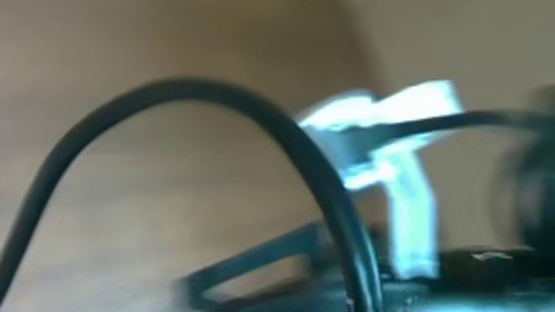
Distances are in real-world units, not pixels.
**How far off is the point at <467, 188> from the point at <299, 200>?**
12.3 in

**Tell me if the point at <467, 188> is farther away than the point at <94, 297>. Answer yes or no.**
yes

**What's the depth of the point at <199, 228> in this frame?**
23.7 in

**Is it more than 80 in from the camera to the point at <504, 62>? Answer yes or no.**
no

**distance from camera to the point at <299, 200>?**
28.5 in

**Depth reading at the point at <29, 182>?**
19.7 in

**Roughly how far is the point at <94, 297> from the point at <504, 62> in the actual scene?**
24.6 in

**Where along the depth axis is the point at <270, 39>, counting from the camera?**
31.5 in

